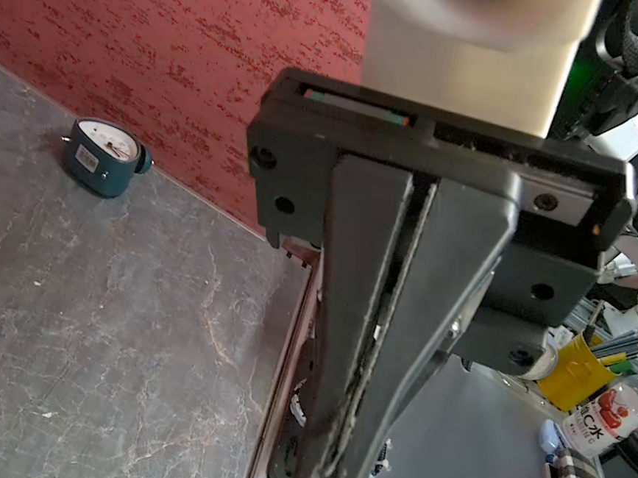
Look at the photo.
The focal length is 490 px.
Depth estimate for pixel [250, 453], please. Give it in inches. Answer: 20.0 inches
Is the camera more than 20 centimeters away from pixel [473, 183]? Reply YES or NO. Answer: NO
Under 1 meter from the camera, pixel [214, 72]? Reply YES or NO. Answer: YES
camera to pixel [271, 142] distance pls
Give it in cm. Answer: 13.4 centimeters
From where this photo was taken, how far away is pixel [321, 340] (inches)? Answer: 4.4 inches
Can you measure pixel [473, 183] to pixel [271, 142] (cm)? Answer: 5.3 centimeters
